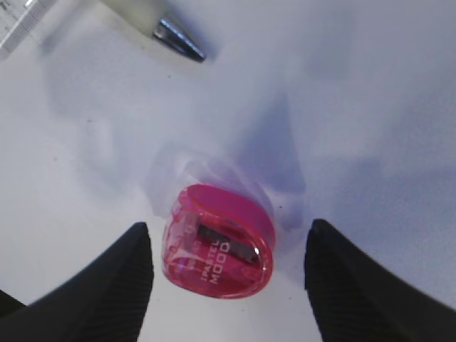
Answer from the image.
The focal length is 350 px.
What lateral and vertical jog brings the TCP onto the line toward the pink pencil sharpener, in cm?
That's 0.3 cm to the left and 0.6 cm down.

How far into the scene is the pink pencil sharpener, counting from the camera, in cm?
12.0 cm, roughly.

